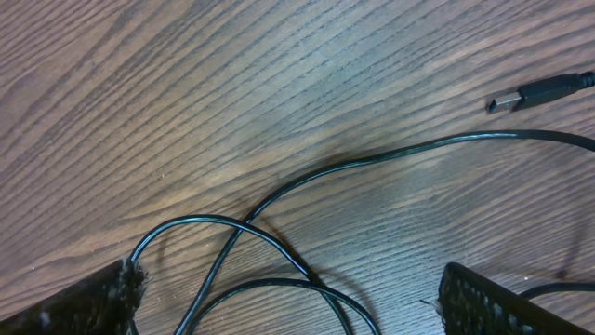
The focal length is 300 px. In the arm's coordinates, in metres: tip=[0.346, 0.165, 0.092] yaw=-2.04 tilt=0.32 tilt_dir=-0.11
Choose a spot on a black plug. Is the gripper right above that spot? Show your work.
Black plug: pixel (544, 91)
Where the gripper would land: (313, 200)
Offset right in the image ≈ 0.125 m
Offset up in the image ≈ 0.067 m
Image right, in the arm's axes = (cos(yaw), sin(yaw)) = (cos(-2.04), sin(-2.04)) = (-0.452, -0.892)
Image up, in the arm's axes = (-sin(yaw), cos(yaw)) = (0.892, -0.452)
Move = offset right × image right + offset up × image up = 0.125 × (-0.452, -0.892) + 0.067 × (0.892, -0.452) = (0.003, -0.142) m
New position = tip + move = (0.346, 0.165) + (0.003, -0.142) = (0.349, 0.023) m
Length of the move = √(0.003² + (-0.142)²) = 0.142 m
Lined up (within 0.02 m)? 0.142 ≥ 0.02, so no
